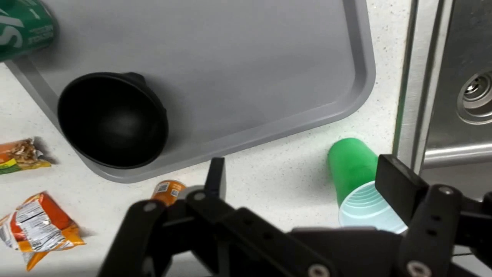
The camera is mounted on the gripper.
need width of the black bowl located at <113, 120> 12 centimetres.
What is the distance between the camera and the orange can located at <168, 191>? 42 centimetres.
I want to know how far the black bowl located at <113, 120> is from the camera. 37 centimetres.
